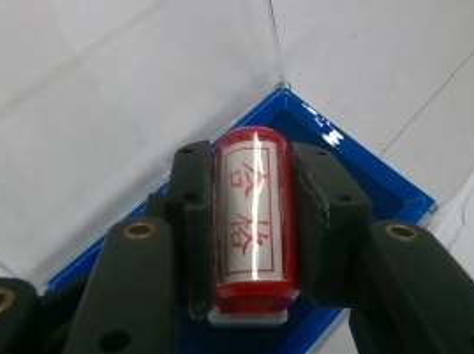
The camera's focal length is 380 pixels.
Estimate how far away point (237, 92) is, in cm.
19.4
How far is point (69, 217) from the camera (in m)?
0.167
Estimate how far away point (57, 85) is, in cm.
19.4
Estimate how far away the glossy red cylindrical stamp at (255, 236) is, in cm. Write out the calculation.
Real size ~ 5.6 cm
Edge pixels: (253, 324), (259, 127)
Apparent size = sqrt((259 - 253)**2 + (324 - 127)**2) = 197 px
Depth = focal length * real size / apparent size = 380 * 5.6 / 197 = 10.8 cm
